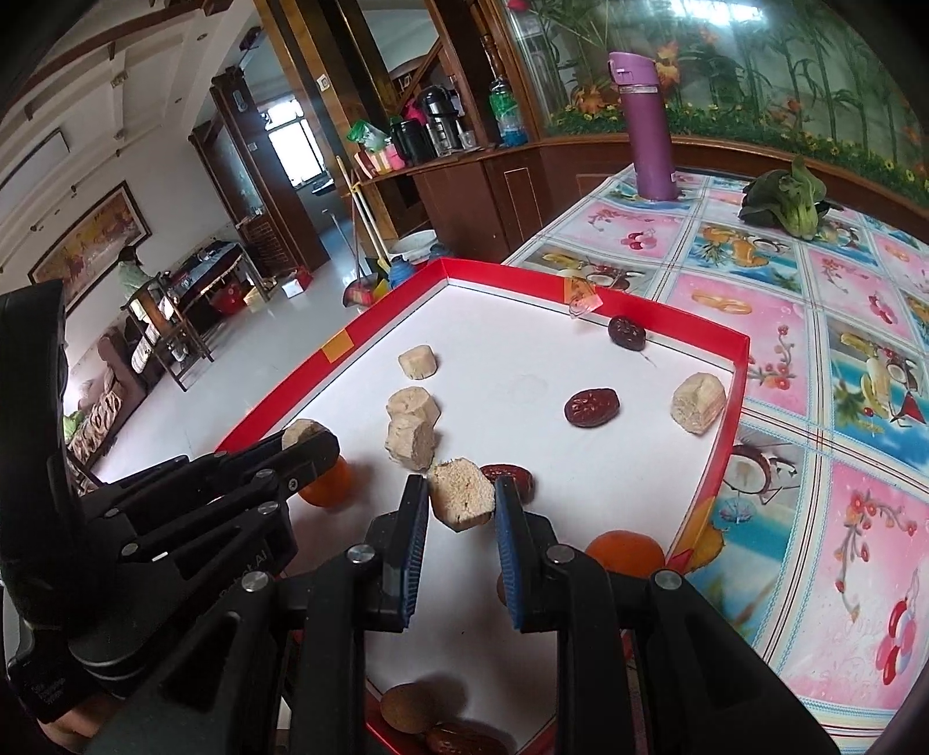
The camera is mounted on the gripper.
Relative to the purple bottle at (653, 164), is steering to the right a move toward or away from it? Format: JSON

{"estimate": "toward"}

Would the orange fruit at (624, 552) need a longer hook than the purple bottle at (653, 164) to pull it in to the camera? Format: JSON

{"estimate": "no"}

